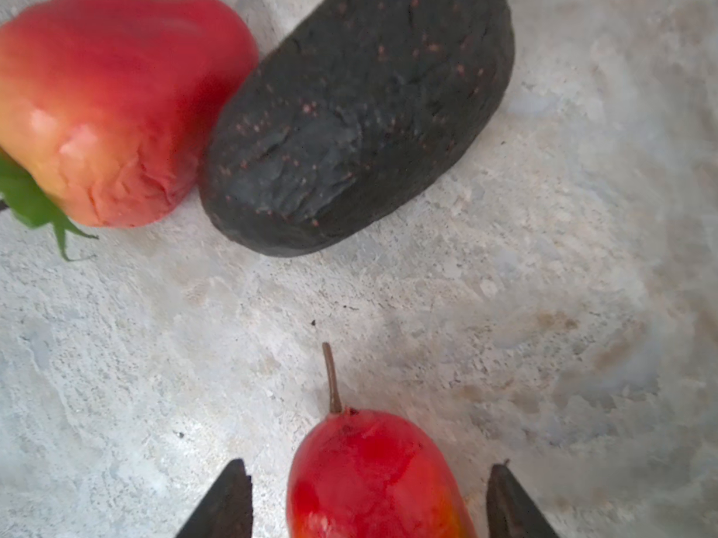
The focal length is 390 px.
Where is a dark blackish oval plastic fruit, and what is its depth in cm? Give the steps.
Position in the image: (369, 100)
Edges: (289, 35), (434, 179)
Size in pixels = √((434 − 289)² + (179 − 35)²) = 204 px
Physical size ≈ 4.9 cm
Depth = focal length × physical size / size in pixels = 390 × 4.9 / 204 = 9.4 cm
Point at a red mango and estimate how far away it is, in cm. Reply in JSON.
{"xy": [377, 517], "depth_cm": 7.7}
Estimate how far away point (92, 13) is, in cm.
10.5
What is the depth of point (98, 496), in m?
0.133
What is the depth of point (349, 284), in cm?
12.9
